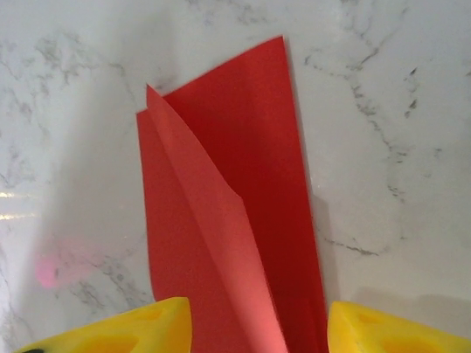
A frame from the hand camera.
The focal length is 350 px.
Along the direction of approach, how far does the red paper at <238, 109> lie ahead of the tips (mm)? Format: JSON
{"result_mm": 76}
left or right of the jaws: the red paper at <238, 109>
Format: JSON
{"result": "left"}
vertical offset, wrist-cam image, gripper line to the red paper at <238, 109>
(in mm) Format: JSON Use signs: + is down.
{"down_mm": -40}
